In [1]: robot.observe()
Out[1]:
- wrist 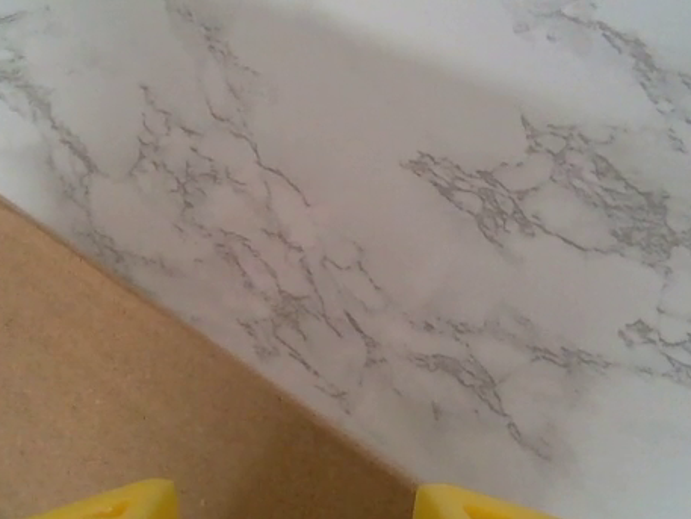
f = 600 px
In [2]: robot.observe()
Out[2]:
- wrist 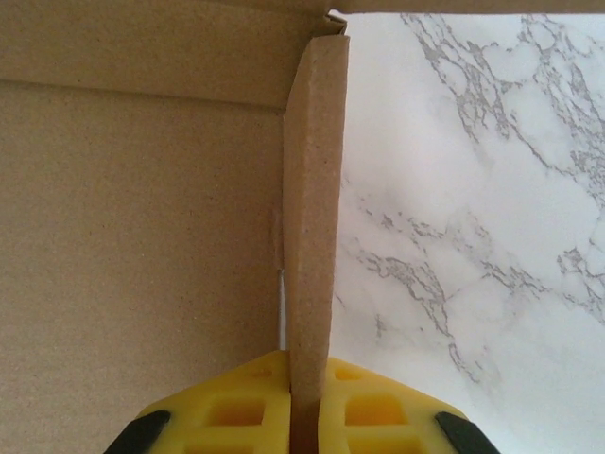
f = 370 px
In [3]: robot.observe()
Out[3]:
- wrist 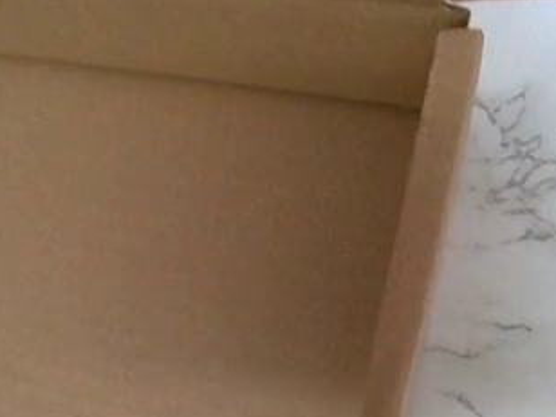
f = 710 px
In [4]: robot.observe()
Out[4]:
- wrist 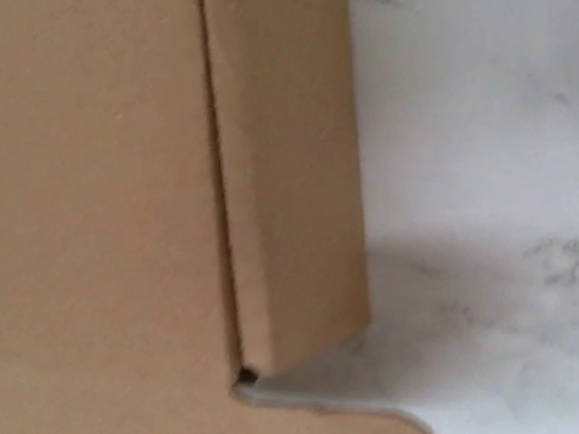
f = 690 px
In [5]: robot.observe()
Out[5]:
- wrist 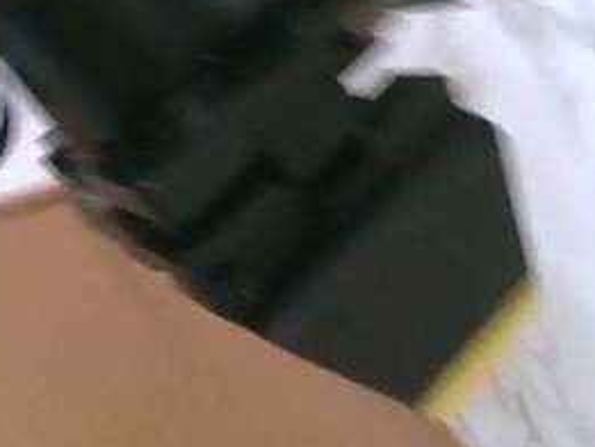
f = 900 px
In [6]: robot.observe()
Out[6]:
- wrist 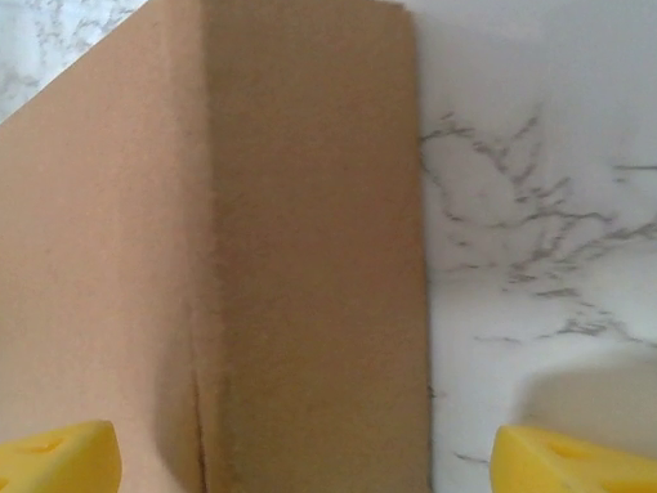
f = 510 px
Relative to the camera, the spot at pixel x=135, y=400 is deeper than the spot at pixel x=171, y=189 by 2.2 centimeters.
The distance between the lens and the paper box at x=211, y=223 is 7.8 centimeters.
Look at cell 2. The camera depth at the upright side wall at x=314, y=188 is 6.3 centimeters.
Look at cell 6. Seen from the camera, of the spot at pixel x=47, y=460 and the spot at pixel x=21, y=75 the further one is the spot at pixel x=21, y=75.
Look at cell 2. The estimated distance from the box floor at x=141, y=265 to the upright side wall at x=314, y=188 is 7.0 centimeters.
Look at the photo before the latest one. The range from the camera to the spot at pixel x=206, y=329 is 31.1 centimeters.
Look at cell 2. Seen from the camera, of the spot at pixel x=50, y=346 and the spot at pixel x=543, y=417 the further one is the spot at pixel x=543, y=417.
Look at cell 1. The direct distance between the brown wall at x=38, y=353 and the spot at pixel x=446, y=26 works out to 25.5 centimeters.
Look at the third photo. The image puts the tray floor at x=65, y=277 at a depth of 19.8 centimeters.
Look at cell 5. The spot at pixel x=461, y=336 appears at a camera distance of 18.1 centimeters.
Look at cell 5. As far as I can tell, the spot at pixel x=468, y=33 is 50.9 centimeters from the camera.
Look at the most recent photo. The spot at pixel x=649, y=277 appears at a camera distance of 8.0 centimeters.
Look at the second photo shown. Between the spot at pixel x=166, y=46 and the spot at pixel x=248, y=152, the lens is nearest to the spot at pixel x=166, y=46.
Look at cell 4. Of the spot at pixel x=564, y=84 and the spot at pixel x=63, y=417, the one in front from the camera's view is the spot at pixel x=564, y=84.
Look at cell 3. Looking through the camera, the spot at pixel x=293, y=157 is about 19.1 centimeters away.
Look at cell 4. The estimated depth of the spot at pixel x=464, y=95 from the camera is 17.2 centimeters.
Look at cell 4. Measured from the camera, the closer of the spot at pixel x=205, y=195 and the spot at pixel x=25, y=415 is the spot at pixel x=205, y=195.
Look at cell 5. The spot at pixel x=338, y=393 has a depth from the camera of 31.2 centimeters.
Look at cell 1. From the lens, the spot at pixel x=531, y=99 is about 28.3 centimeters away.
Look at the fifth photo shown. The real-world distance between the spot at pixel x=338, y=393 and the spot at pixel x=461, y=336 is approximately 13.7 centimeters.
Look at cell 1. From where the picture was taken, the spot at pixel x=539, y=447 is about 24.3 centimeters away.
